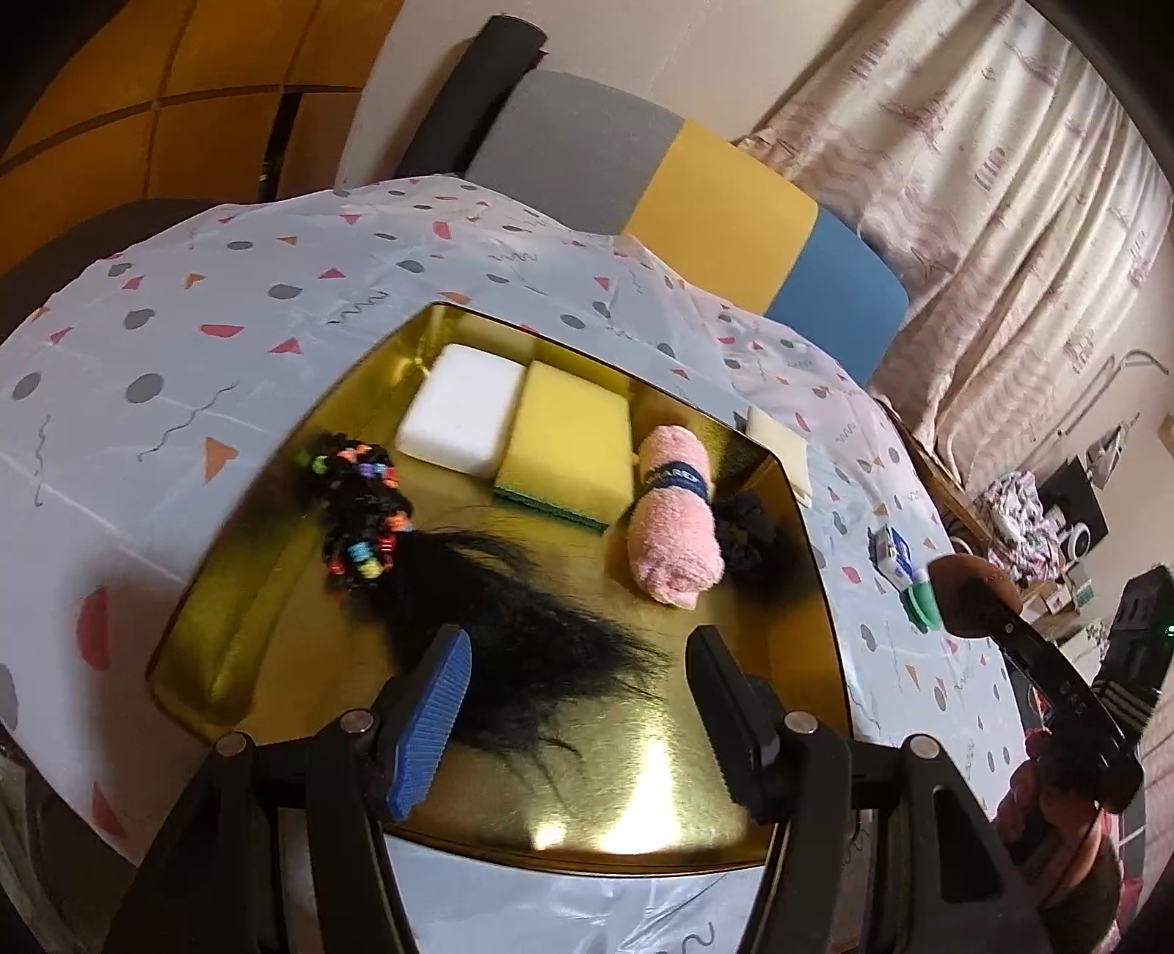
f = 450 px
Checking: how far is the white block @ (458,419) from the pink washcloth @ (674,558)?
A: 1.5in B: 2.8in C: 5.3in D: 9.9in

C: 5.3in

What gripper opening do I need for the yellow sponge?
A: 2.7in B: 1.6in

A: 2.7in

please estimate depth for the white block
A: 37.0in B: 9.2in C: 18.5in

B: 9.2in

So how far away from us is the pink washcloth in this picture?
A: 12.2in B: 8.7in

B: 8.7in

